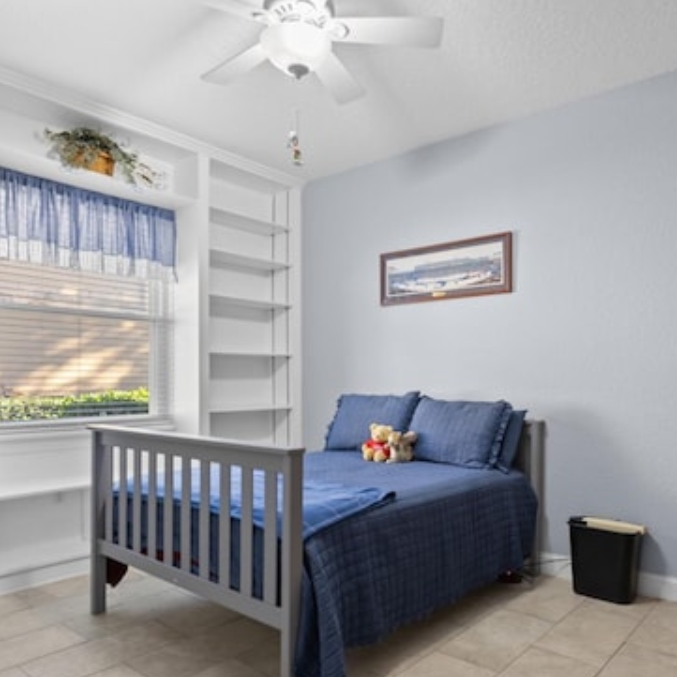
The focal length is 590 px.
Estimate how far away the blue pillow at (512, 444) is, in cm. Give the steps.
Edges: (520, 409), (503, 471)
Physical size ≈ 33.5 cm
Apparent size = sqrt((520 - 503)^2 + (471 - 409)^2) = 64 px
Depth = focal length * physical size / apparent size = 590 * 33.5 / 64 = 308.8 cm
